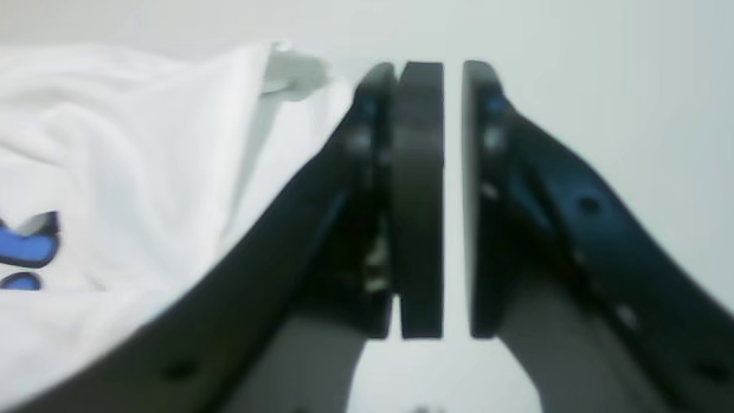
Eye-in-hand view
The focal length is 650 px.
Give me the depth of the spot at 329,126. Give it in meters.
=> Roughly 0.334 meters.
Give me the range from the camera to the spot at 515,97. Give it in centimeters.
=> Looks like 33.6 centimeters.
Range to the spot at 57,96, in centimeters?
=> The spot at 57,96 sits about 34.3 centimeters away.
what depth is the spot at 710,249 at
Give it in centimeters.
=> 30.2 centimeters or so.
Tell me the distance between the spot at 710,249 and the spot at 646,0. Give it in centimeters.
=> I'd say 15.2 centimeters.
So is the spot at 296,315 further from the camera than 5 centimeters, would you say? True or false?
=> true
